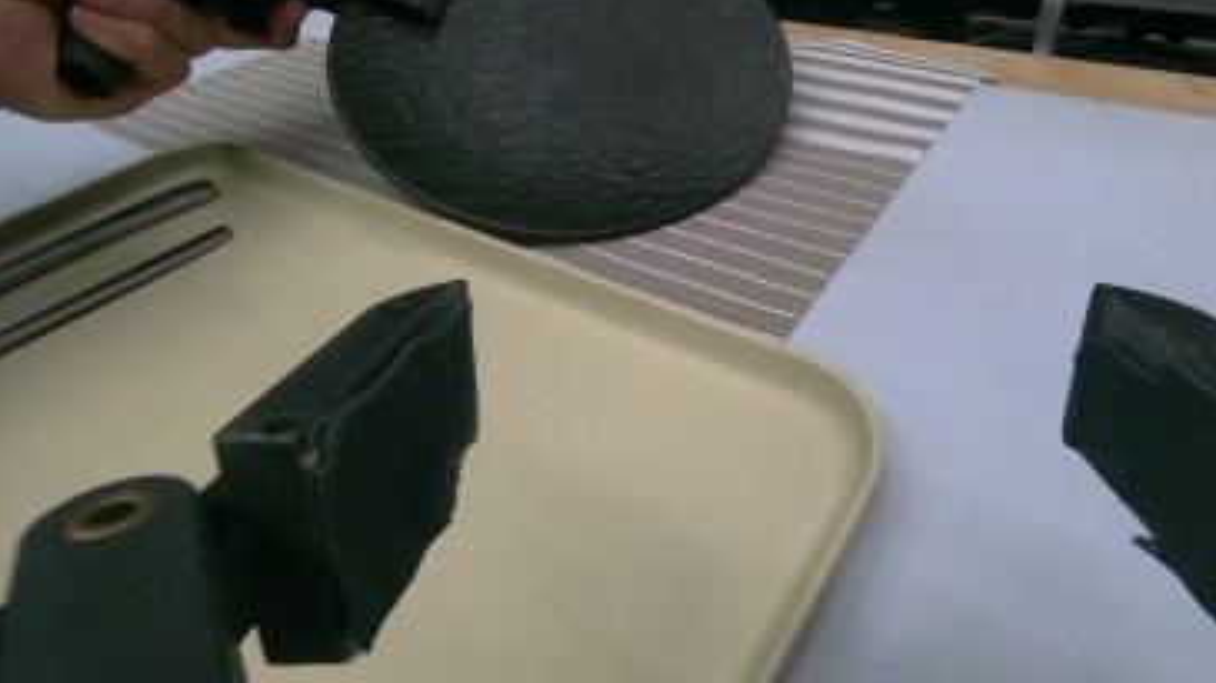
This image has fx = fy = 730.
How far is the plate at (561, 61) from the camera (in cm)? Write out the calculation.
Physical size: about 21.1 cm
Opposite edges: (328, 73), (791, 73)
Size in the image = 791 - 328 = 463 px
Depth = focal length * physical size / size in the image = 730 * 21.1 / 463 = 33.3 cm
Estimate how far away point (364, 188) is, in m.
0.340
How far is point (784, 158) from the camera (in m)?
0.330
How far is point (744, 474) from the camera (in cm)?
19.5
